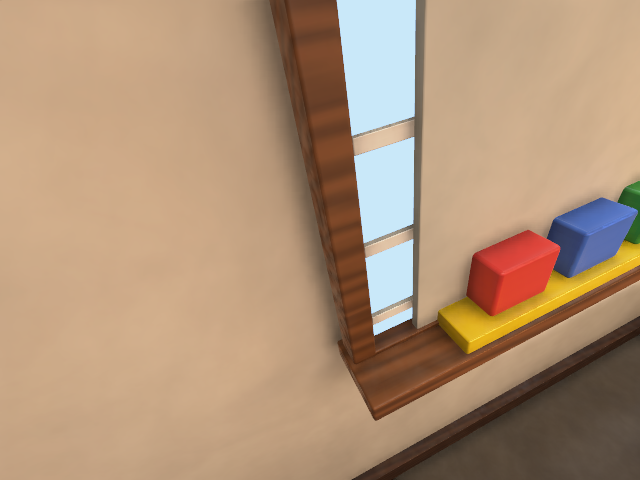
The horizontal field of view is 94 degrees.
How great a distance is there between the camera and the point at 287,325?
601mm

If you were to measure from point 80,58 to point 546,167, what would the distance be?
0.666 meters

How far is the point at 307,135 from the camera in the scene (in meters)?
0.344

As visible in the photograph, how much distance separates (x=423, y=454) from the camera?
1217 mm

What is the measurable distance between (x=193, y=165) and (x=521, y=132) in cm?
47.6

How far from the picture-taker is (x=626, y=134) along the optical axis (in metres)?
0.553

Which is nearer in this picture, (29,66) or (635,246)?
(29,66)

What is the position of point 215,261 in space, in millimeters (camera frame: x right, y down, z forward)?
(-163, 34, 469)

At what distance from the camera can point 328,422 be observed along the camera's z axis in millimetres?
869

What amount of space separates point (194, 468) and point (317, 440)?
0.345 m

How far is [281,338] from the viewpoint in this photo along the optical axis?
2.014ft

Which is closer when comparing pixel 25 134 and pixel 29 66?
pixel 29 66

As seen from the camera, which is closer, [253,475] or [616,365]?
[253,475]

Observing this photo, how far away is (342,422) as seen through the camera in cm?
90.1

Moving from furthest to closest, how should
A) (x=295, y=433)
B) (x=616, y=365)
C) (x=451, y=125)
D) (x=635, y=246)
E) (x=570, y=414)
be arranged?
(x=616, y=365), (x=570, y=414), (x=295, y=433), (x=635, y=246), (x=451, y=125)

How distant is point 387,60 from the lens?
13.96 inches

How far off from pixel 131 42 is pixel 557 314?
825mm

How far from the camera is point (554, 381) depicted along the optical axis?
1385mm

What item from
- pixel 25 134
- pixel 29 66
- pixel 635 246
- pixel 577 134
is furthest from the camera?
pixel 635 246

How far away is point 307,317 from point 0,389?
1.580ft

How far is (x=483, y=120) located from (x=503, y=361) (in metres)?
1.059

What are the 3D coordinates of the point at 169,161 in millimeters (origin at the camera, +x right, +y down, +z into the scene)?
(-187, -98, 374)

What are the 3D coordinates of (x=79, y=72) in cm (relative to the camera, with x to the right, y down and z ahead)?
(-24.3, -16.9, 30.3)
